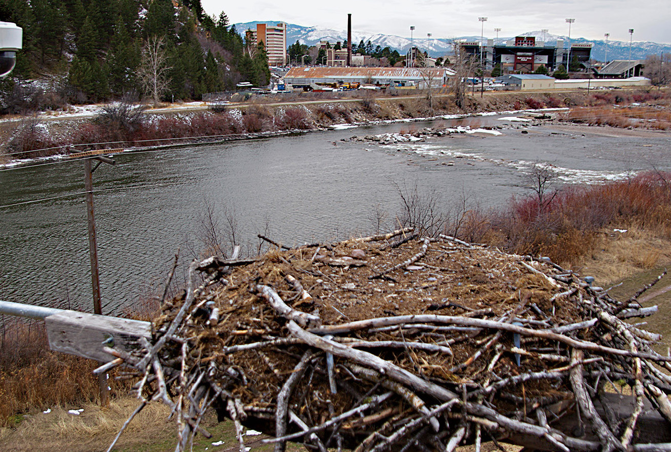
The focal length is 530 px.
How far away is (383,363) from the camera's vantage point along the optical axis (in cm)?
255

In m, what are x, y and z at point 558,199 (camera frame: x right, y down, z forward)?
(9.14, -1.08, 22.11)

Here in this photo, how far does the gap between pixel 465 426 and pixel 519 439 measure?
1.48 ft

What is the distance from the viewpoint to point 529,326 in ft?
9.75

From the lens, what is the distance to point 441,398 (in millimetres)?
2538

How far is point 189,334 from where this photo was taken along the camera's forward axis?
2.97 m

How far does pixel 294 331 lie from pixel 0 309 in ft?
11.3

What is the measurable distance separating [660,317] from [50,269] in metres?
17.4

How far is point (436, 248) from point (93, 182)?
2872 cm

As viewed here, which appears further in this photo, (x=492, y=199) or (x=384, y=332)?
(x=492, y=199)

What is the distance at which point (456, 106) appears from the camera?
79322 mm

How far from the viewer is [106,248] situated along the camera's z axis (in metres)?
19.3

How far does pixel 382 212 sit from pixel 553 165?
17.9 m

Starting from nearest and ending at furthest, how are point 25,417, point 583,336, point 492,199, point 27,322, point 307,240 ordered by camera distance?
point 583,336 → point 25,417 → point 27,322 → point 307,240 → point 492,199

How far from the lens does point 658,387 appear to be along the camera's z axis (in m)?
2.99

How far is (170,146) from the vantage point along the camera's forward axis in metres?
44.5

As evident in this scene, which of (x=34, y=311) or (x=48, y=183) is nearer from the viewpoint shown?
(x=34, y=311)

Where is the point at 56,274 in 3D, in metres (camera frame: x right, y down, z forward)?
(-9.10, 1.58, 16.88)

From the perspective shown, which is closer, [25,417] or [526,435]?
[526,435]

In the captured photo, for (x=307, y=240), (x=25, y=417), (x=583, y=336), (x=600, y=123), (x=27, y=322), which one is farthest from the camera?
(x=600, y=123)

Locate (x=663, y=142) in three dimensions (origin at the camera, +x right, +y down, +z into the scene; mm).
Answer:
(28939, -7345, 48085)

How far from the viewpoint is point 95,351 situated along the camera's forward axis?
315 cm

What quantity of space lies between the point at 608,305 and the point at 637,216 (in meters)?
19.1
